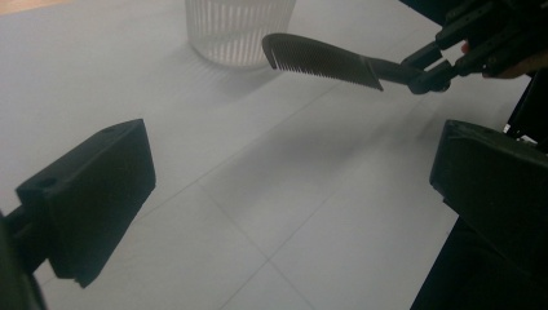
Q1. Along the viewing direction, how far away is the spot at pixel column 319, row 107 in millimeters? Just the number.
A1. 337

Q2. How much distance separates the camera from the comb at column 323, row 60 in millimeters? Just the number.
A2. 229

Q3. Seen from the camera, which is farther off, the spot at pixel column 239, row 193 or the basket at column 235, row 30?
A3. basket at column 235, row 30

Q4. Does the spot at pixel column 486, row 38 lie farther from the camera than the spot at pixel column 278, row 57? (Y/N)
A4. Y

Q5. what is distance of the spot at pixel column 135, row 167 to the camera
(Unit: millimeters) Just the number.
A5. 78

